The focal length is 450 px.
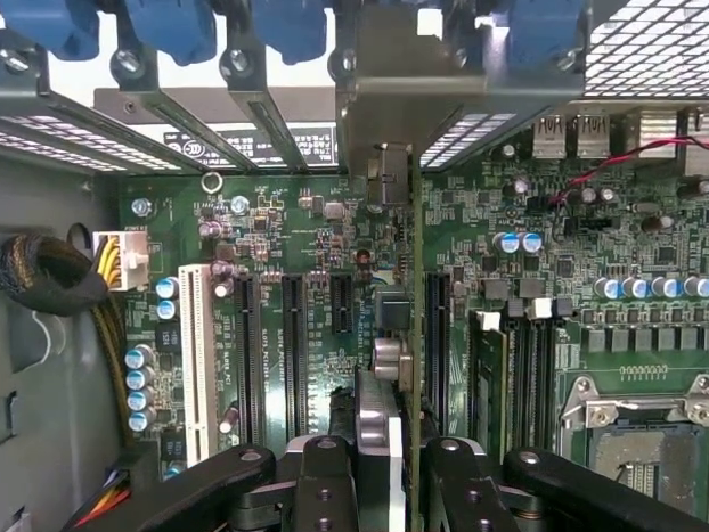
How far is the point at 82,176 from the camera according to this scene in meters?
0.175

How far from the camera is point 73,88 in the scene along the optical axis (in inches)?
3.44

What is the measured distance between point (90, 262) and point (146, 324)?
0.039m

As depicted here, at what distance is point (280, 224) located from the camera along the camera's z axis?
19.3 cm

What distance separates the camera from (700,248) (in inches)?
7.82

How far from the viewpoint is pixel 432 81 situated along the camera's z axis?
0.276 feet

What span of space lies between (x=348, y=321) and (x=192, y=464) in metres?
0.088

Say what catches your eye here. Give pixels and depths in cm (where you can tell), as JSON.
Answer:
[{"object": "green motherboard", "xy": [491, 264], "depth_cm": 19.6}, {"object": "processor socket", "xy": [640, 435], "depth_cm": 20.1}, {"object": "gpu", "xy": [391, 333]}]

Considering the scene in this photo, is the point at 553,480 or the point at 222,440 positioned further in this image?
the point at 222,440

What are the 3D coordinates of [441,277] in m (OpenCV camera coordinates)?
(0.036, 0.005, 0.187)

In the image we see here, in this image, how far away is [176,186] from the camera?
0.627 ft

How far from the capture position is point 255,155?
0.159 m

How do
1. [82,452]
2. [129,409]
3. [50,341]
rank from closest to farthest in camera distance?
[50,341] < [82,452] < [129,409]

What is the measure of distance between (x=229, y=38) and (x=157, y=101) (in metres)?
0.023

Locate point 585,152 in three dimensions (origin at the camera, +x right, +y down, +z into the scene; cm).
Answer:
(9.2, -4.6, 17.9)

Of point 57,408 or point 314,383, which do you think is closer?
point 57,408

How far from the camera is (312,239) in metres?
0.194

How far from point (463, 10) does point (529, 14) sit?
0.013 metres
